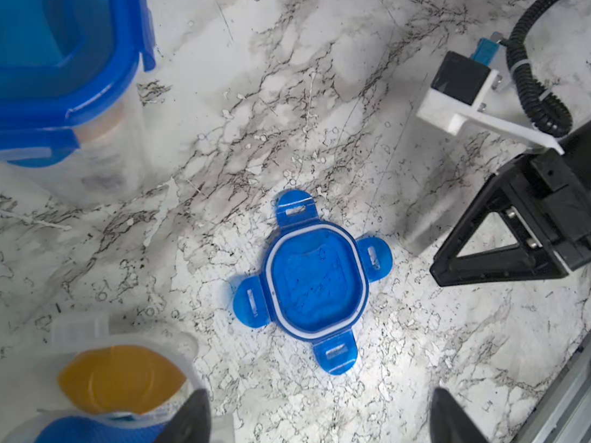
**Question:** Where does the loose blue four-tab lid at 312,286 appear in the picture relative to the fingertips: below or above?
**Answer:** above

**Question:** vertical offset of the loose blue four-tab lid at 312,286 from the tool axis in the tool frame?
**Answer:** down: 3.4in

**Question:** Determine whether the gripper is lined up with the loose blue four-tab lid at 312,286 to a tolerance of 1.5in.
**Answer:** no

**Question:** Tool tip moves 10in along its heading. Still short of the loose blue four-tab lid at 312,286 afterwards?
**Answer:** no

